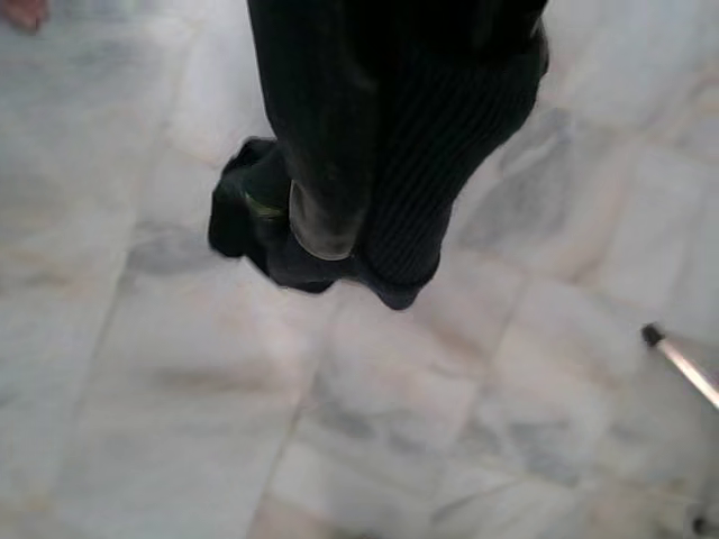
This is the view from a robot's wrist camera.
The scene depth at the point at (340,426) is twenty-eight inches.
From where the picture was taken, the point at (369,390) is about twenty-seven inches away.
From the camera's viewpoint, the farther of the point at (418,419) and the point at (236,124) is the point at (418,419).
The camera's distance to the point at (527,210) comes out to twenty-six inches.
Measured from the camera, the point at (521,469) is thirty inches away.
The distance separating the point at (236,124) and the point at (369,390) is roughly seventeen inches.
